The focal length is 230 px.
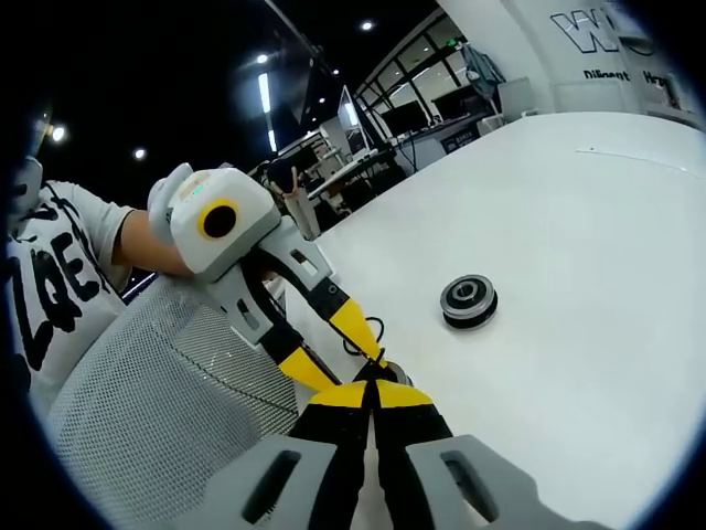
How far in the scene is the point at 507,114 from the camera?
4.888 ft

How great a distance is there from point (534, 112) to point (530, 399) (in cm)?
221.9

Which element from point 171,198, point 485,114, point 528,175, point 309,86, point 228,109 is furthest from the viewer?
point 228,109

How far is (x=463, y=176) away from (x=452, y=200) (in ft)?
0.40

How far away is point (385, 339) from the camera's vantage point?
0.19 meters

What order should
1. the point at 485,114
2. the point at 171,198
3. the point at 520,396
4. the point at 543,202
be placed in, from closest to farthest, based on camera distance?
1. the point at 520,396
2. the point at 171,198
3. the point at 543,202
4. the point at 485,114

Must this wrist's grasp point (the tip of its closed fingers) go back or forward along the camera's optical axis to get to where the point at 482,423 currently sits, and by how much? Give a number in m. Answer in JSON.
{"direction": "back", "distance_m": 0.033}

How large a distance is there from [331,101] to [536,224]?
478.2 centimetres

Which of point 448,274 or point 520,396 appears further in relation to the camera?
point 448,274

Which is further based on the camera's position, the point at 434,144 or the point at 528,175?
the point at 434,144

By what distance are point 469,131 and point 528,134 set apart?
5.436 feet

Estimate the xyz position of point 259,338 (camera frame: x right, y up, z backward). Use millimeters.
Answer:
(-67, -43, -135)

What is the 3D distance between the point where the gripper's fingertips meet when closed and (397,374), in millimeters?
17

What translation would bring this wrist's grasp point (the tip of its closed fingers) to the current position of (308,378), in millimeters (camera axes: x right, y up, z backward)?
(-37, -2, 0)

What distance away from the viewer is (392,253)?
0.31 meters

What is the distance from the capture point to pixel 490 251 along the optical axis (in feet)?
0.66

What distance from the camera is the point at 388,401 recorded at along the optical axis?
0.273 feet

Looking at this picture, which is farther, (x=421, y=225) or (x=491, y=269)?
(x=421, y=225)

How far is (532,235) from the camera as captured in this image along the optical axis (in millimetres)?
181

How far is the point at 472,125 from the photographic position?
5.612 ft

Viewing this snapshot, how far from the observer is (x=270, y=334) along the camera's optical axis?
0.14 metres

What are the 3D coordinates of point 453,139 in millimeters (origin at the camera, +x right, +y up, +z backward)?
(816, 1193, -1769)

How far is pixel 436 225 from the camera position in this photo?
30.4cm

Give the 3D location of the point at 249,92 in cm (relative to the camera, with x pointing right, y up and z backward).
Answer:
(-159.3, 249.9, -225.3)

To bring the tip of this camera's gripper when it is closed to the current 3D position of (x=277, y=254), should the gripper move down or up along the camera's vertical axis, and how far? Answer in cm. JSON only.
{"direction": "up", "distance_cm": 7.3}

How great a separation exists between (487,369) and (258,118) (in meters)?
4.36

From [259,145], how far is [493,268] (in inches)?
193.00
